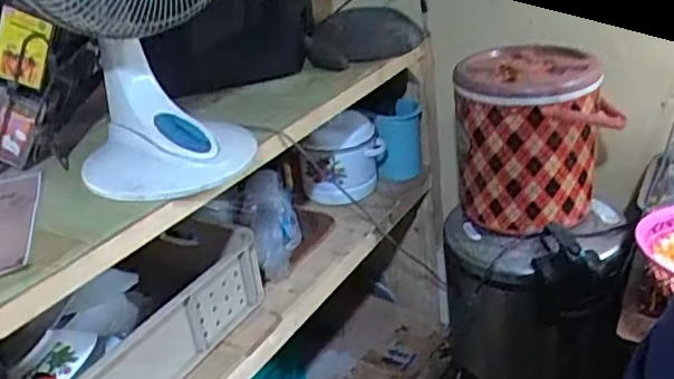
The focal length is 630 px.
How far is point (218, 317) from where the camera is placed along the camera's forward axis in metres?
1.067

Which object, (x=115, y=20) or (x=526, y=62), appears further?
(x=526, y=62)

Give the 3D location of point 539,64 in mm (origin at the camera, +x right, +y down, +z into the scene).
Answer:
(411, -255, 1287)

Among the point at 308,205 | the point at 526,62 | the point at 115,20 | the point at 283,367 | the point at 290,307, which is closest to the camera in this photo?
the point at 115,20

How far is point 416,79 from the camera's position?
4.958 feet

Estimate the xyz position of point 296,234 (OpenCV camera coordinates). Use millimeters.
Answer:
(-82, 91, 1278)

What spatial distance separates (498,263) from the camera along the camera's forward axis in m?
1.214

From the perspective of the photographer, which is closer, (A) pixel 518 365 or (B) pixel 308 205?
(A) pixel 518 365

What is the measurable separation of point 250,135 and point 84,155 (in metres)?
0.255

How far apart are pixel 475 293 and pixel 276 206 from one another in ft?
1.522

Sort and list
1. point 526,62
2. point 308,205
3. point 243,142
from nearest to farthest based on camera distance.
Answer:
1. point 243,142
2. point 526,62
3. point 308,205

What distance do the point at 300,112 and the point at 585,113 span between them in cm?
53.1

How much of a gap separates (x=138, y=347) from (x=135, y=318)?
29.5 centimetres

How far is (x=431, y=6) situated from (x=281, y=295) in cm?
72.1

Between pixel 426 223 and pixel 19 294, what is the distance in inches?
49.03

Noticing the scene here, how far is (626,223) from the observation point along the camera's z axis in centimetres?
128.9

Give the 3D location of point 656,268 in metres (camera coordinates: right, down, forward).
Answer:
(0.504, 0.124, 1.001)

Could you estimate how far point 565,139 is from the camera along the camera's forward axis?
118.8 cm

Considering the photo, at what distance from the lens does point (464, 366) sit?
1403 mm

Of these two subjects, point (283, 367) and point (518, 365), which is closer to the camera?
point (518, 365)

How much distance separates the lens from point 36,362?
0.884m

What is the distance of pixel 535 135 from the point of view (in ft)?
3.840

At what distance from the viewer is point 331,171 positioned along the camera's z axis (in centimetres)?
144.3
